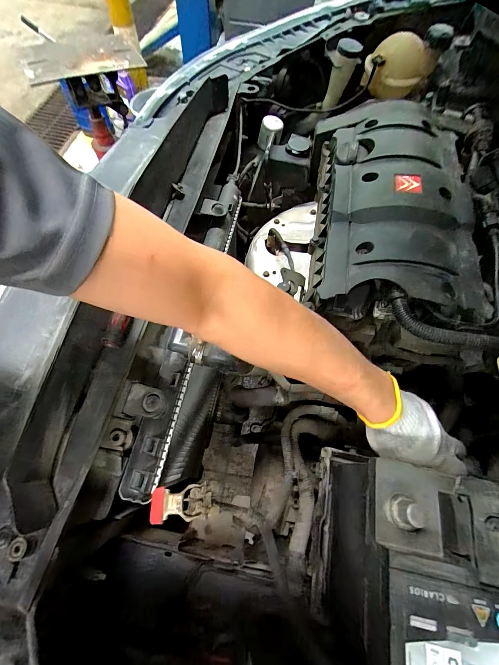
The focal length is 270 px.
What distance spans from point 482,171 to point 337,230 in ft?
0.822

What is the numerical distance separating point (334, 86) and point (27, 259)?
0.886 metres

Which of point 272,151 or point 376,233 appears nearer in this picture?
point 376,233

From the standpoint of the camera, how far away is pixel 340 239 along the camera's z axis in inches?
15.72

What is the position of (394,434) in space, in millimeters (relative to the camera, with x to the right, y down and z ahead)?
(165, 116, 314)

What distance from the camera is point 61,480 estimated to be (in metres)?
0.303

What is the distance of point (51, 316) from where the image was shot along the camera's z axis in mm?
437

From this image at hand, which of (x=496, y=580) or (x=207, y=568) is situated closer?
(x=496, y=580)

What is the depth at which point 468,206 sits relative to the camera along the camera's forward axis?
407 millimetres

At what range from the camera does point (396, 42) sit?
0.625 metres

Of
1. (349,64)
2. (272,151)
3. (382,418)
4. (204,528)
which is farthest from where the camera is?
(349,64)

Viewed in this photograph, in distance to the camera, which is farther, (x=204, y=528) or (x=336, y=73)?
(x=336, y=73)

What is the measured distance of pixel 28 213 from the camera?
0.480 feet

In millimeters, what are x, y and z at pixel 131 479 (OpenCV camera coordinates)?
(-140, 175, 328)

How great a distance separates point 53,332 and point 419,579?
1.707 feet

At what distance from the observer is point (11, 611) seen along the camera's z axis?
26.5 cm

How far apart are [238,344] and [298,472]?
277 mm

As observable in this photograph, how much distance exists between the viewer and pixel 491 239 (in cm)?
39.1

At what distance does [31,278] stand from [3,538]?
314 millimetres

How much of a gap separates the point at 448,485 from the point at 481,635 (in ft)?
0.320

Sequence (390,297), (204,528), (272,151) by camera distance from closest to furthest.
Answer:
1. (390,297)
2. (204,528)
3. (272,151)

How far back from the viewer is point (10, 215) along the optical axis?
143 mm

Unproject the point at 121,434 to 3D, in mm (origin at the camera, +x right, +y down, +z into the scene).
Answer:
(-163, 130, 350)
